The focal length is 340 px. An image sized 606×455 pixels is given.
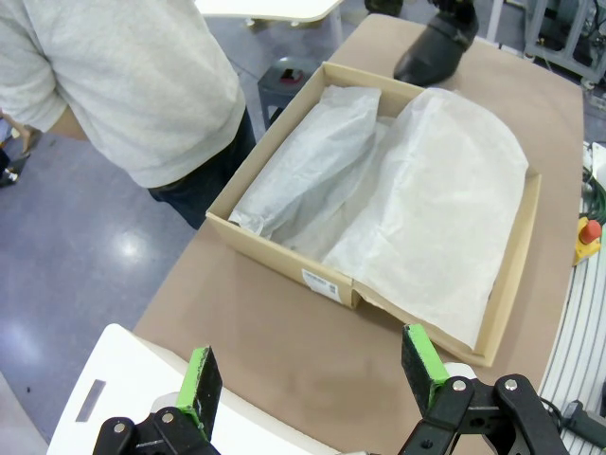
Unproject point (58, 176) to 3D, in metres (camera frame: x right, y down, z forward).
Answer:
(-1.783, -0.488, 1.937)

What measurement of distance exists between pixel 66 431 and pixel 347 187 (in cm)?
55.8

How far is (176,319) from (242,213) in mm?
196

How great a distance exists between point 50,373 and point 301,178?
1.841 m

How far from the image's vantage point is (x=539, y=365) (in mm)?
396

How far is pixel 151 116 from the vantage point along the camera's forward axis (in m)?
0.516

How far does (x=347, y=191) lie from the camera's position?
542 mm

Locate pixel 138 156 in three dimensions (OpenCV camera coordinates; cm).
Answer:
(-32.2, -16.7, 57.6)

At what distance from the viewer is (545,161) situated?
20.66 inches

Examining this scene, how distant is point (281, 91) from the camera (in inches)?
53.26

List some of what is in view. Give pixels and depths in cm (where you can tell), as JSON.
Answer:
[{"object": "box", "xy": [273, 254], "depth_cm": 42.9}, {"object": "small white label", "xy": [322, 282]}]

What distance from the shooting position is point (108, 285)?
5.071 ft

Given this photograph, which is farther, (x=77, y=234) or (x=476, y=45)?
(x=77, y=234)

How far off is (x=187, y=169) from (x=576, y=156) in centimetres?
79.3

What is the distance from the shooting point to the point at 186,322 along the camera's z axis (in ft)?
1.605

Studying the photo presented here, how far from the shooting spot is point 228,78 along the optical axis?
620 millimetres

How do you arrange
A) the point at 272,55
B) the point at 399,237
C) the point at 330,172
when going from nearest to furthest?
the point at 399,237
the point at 330,172
the point at 272,55

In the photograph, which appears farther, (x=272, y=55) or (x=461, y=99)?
(x=272, y=55)
